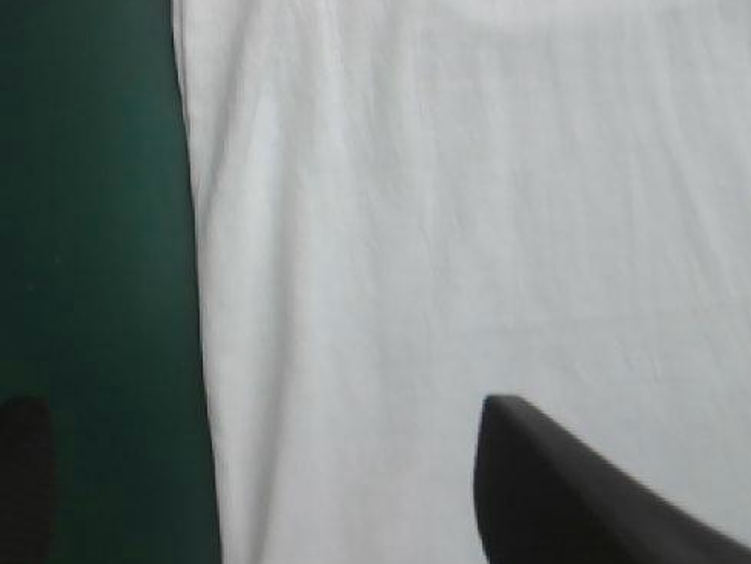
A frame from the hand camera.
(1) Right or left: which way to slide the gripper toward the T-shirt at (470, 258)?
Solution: Right, I think.
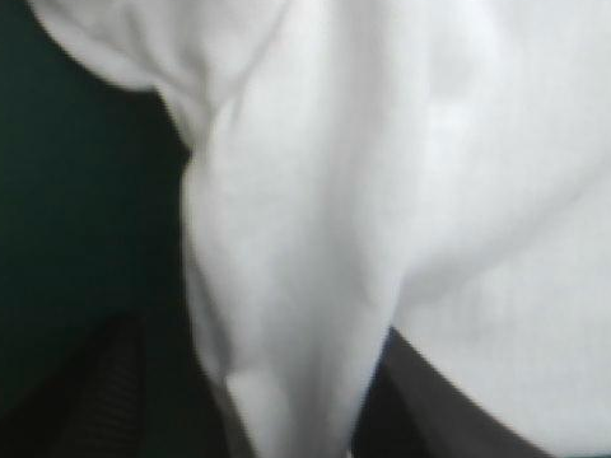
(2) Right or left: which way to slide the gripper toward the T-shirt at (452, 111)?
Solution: Right, I think.
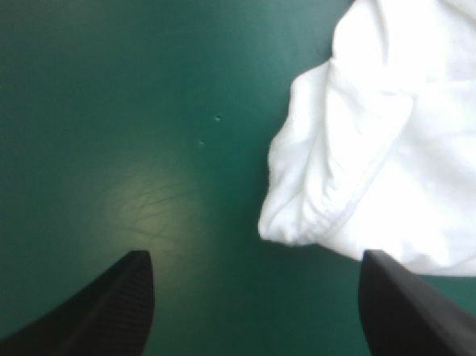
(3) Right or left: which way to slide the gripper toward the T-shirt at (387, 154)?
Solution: Right, I think.
